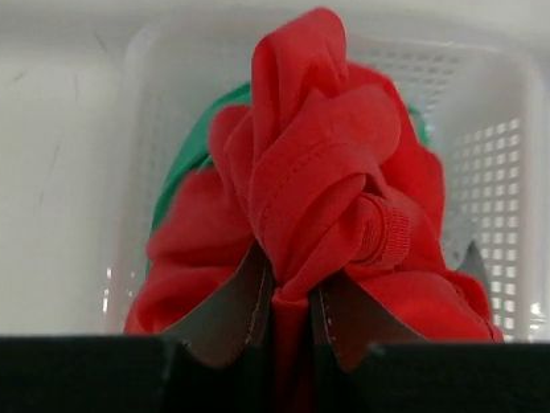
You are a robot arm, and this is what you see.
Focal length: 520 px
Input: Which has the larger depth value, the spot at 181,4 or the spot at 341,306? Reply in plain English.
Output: the spot at 181,4
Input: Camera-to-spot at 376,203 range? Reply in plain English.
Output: It's roughly 122 mm from the lens.
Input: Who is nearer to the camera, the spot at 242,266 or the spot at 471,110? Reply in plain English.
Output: The spot at 242,266 is closer to the camera.
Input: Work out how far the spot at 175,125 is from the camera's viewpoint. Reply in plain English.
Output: It's roughly 344 mm from the lens.
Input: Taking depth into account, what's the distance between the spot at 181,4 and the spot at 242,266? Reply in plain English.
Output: It's about 371 mm.
